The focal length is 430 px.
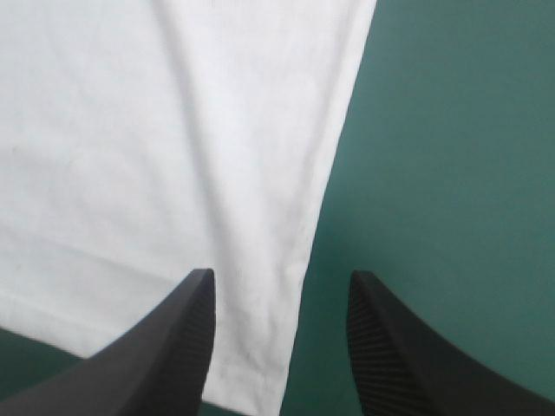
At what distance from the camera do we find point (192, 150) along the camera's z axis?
9.30 inches

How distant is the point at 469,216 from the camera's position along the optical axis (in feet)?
0.75

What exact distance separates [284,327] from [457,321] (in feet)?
0.30

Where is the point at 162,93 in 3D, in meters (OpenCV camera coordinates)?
(-0.064, -0.053, 0.241)

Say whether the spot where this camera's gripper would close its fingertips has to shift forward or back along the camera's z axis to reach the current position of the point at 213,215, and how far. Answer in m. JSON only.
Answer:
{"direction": "forward", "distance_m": 0.111}

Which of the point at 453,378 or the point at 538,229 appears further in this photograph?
the point at 538,229

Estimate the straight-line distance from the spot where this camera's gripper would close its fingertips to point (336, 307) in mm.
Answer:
122

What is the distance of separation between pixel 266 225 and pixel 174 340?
6.11 inches

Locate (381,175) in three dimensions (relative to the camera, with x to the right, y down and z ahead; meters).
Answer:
(0.057, -0.007, 0.235)

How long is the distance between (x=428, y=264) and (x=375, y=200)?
0.04 meters

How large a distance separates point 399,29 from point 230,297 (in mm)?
174

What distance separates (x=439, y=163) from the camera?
0.23 metres

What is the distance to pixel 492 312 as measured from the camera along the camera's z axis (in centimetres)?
22.6

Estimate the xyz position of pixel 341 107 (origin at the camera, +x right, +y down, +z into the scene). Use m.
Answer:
(0.036, -0.044, 0.236)

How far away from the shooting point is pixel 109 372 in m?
0.07

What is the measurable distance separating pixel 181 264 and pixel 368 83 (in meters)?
0.14

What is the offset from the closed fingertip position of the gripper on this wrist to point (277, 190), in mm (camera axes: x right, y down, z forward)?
(-1, -31, 114)

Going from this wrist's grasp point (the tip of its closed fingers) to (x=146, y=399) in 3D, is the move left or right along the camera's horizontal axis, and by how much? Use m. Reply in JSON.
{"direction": "left", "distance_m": 0.021}

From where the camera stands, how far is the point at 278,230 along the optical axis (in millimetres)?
237

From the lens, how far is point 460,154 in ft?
0.76

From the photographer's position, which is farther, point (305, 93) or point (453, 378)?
point (305, 93)

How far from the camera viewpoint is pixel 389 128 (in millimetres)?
235

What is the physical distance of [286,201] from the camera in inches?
9.31

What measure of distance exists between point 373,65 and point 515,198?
4.05 inches

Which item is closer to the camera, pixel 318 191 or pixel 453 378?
pixel 453 378
